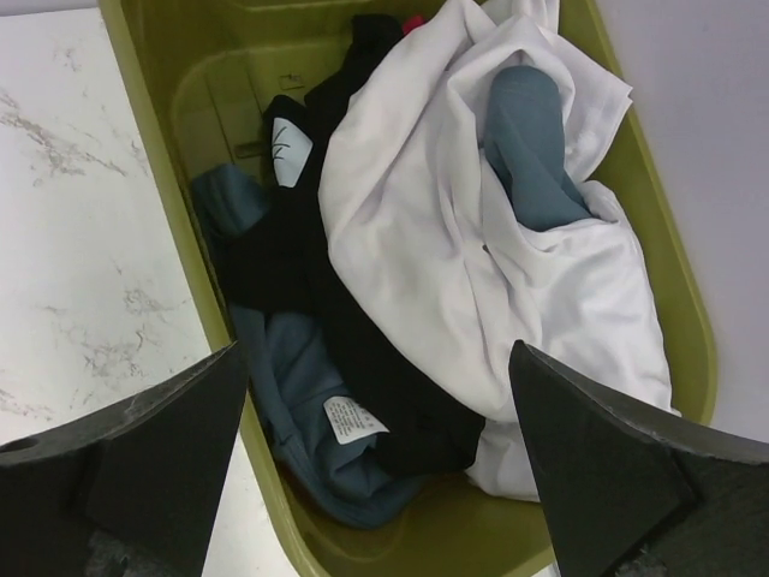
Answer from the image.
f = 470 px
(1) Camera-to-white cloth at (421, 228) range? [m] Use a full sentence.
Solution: The image puts the white cloth at (421, 228) at a depth of 0.286 m.
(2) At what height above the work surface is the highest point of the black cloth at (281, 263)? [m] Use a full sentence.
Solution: Measured up from the work surface, the highest point of the black cloth at (281, 263) is at 0.114 m.
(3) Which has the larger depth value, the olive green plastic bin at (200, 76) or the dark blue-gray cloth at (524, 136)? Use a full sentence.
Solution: In terms of distance to the camera, between the olive green plastic bin at (200, 76) and the dark blue-gray cloth at (524, 136) the larger belongs to the olive green plastic bin.
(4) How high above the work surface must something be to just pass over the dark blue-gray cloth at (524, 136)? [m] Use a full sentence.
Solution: The top of the dark blue-gray cloth at (524, 136) is 0.162 m above the work surface.
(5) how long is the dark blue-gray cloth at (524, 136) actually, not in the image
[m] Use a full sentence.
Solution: At its longest, the dark blue-gray cloth at (524, 136) measures roughly 0.100 m.
